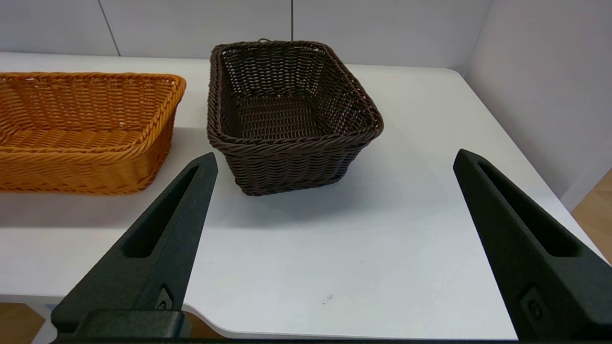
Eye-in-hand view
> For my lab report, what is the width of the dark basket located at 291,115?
0.198 metres
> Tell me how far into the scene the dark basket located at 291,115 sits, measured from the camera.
0.532 metres
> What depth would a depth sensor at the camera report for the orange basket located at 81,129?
0.475 metres
